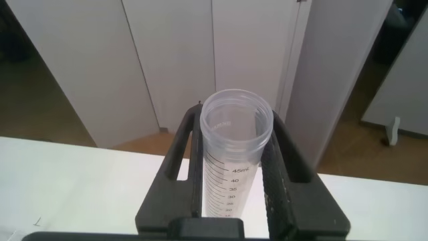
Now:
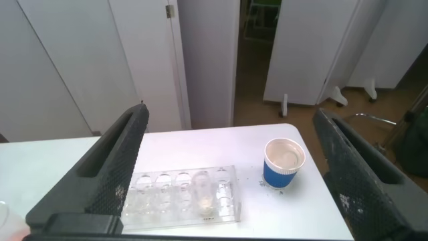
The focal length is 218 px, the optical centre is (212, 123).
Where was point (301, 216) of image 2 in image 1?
out of view
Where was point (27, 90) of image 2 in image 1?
[107, 75]
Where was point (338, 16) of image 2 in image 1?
out of view
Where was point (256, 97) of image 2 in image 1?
[349, 113]
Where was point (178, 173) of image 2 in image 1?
out of view
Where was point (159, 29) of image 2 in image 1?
[278, 17]
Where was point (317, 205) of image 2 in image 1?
out of view
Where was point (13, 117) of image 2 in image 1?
[90, 102]
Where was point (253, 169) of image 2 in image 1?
out of view
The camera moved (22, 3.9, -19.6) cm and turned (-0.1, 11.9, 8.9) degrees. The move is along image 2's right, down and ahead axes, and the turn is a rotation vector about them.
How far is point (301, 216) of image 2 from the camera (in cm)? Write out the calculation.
Match in image 1: out of view, so can't triangulate
Depth ≈ 41.3 cm
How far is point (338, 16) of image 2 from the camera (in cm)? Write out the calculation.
Match in image 1: out of view, so can't triangulate
Depth ≈ 119.2 cm
